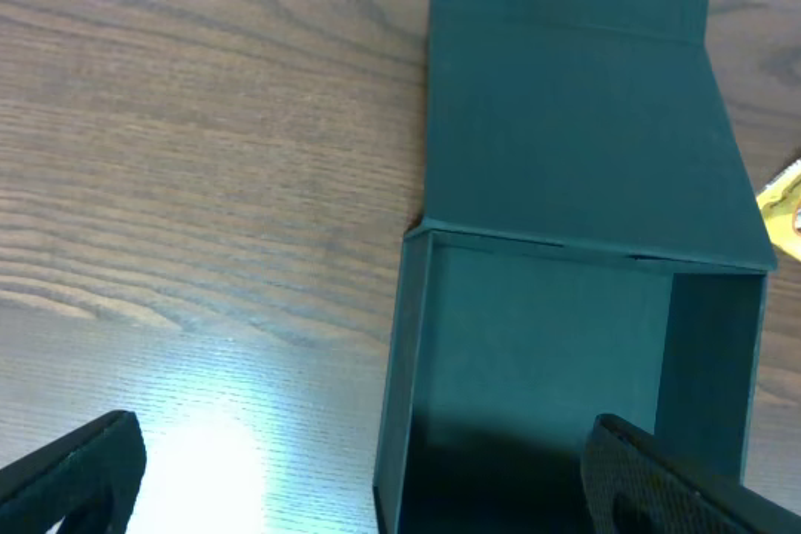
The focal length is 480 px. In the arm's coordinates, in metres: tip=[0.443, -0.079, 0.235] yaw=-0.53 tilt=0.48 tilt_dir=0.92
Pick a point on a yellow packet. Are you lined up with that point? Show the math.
Yellow packet: pixel (795, 195)
Where the gripper would land: (336, 322)
Gap right in the picture ≈ 0.334 m
Gap up in the picture ≈ 0.093 m
Picture right, in the arm's axes = (cos(yaw), sin(yaw)) = (cos(-0.53), sin(-0.53)) = (0.863, -0.506)
Picture up, in the arm's axes = (-sin(yaw), cos(yaw)) = (0.506, 0.863)
Move = gap right × picture right + gap up × picture up = 0.334 × (0.863, -0.506) + 0.093 × (0.506, 0.863) = (0.335, -0.089) m
New position = tip + move = (0.443, -0.079) + (0.335, -0.089) = (0.778, -0.168) m
Distance to move = √(0.335² + (-0.089)²) = 0.347 m
Lined up (within 0.02 m)? 0.347 ≥ 0.02, so no
